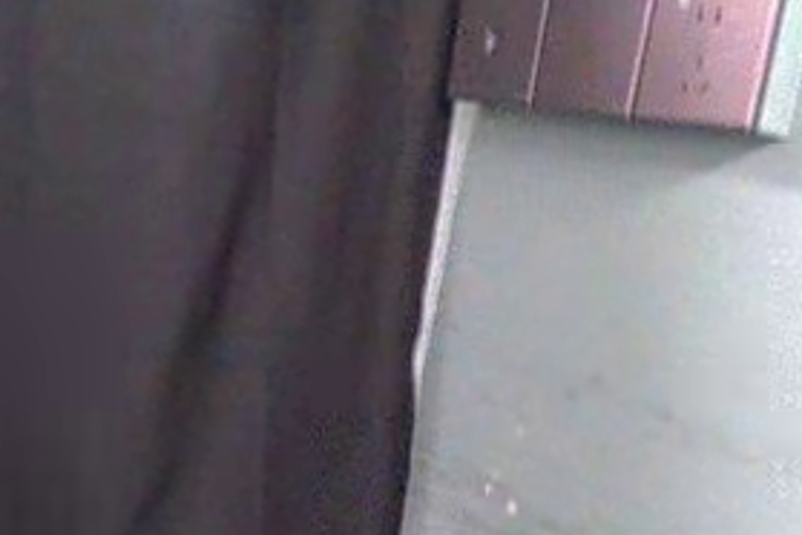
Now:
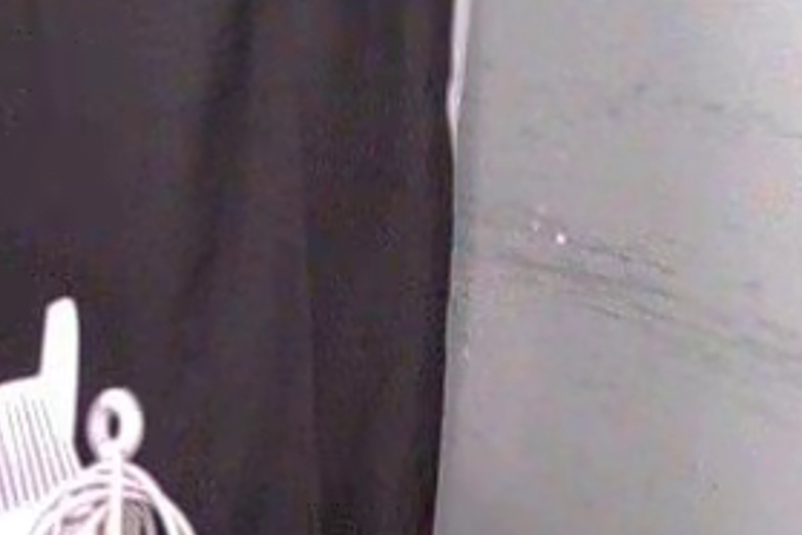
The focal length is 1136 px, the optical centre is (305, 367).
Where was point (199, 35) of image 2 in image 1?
[179, 276]
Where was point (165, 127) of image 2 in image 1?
[136, 359]
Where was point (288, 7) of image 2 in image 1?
[269, 256]
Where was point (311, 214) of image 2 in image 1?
[271, 451]
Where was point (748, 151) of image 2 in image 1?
[696, 462]
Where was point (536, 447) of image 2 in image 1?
out of view
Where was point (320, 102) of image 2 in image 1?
[290, 346]
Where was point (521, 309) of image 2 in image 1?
out of view
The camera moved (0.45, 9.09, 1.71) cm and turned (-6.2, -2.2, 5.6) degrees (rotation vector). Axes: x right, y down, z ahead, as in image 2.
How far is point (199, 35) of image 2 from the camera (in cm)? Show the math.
In image 1: (179, 276)
Lens distortion: small
Corrected for the turn = (179, 276) rotated by (6.2, 2.2, -5.6) degrees = (207, 162)
Disparity in y = 162 - 35 = 127 px
Pixels from centre = 162 - 367 = -205 px
Depth = (focal length * move down - pixels from centre * move ahead) / disparity = (1136 * 9.09 - (-205) * 1.71) / 127 = (10326.24 - (-350.55)) / 127 = 10676.79 / 127 = 84.1 cm
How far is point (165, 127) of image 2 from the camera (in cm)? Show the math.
In image 1: (136, 359)
Lens distortion: small
Corrected for the turn = (136, 359) rotated by (6.2, 2.2, -5.6) degrees = (173, 251)
Disparity in y = 251 - 127 = 124 px
Pixels from centre = 251 - 367 = -116 px
Depth = (focal length * move down - pixels from centre * move ahead) / disparity = (1136 * 9.09 - (-116) * 1.71) / 124 = (10326.24 - (-198.36)) / 124 = 10524.6 / 124 = 84.9 cm
